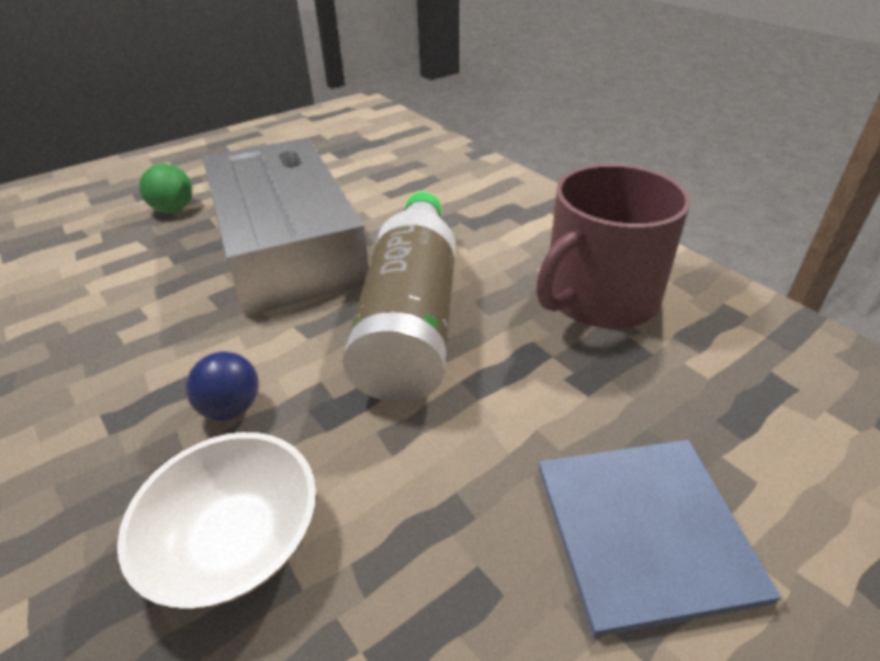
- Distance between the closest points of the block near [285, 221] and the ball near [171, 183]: 0.7 inches
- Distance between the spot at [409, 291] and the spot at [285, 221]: 5.5 inches
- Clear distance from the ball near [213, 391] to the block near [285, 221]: 2.6 inches
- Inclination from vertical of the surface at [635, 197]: 0°
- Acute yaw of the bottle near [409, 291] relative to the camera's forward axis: 5°
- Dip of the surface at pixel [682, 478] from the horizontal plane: 0°
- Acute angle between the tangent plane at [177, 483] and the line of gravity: 32°
